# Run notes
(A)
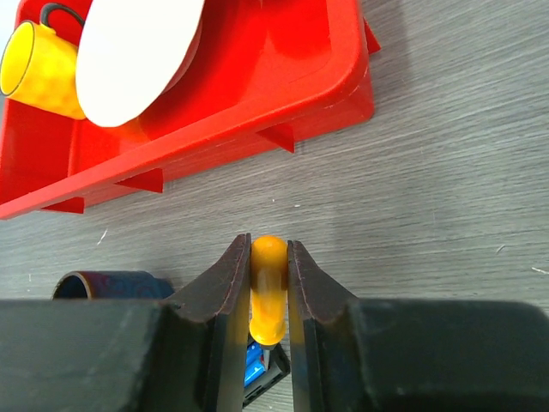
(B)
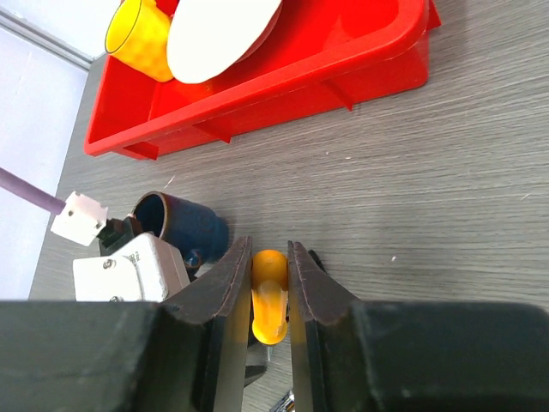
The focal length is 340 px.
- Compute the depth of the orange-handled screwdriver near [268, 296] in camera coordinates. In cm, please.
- 14.4 cm
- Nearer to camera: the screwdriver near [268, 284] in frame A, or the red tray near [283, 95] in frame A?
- The screwdriver
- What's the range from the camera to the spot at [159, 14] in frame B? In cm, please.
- 43.8 cm
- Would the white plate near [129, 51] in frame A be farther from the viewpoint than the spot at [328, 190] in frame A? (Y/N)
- Y
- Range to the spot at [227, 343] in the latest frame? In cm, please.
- 6.4 cm
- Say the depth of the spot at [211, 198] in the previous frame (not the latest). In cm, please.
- 29.1 cm
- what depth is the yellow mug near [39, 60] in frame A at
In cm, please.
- 35.0 cm
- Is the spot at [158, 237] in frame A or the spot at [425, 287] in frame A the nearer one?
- The spot at [425, 287] in frame A
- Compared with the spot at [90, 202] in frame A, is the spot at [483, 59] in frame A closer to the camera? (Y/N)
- Y
